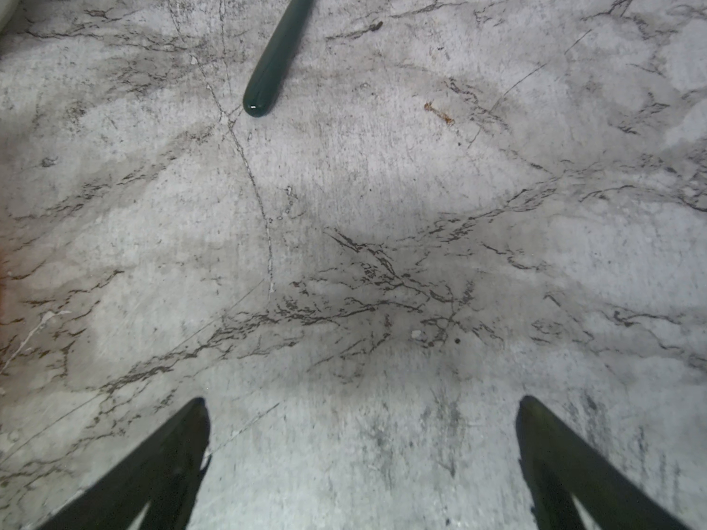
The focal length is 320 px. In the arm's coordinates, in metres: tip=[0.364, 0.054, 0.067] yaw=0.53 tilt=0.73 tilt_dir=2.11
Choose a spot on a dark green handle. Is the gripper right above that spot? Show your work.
Dark green handle: pixel (269, 73)
Spot straight below the gripper: (367, 388)
Gap right in the picture ≈ -0.055 m
Gap up in the picture ≈ 0.150 m
Picture right, in the arm's axes = (cos(yaw), sin(yaw)) = (cos(0.53), sin(0.53)) = (0.863, 0.506)
Picture up, in the arm's axes = (-sin(yaw), cos(yaw)) = (-0.506, 0.863)
Move = gap right · picture right + gap up · picture up = -0.055 · (0.863, 0.506) + 0.150 · (-0.506, 0.863) = (-0.123, 0.102) m
Goal = tip + move = (0.364, 0.054) + (-0.123, 0.102) = (0.241, 0.156) m
Length of the move = √((-0.123)² + 0.102²) = 0.160 m
Lined up (within 0.02 m)? 0.160 ≥ 0.02, so no
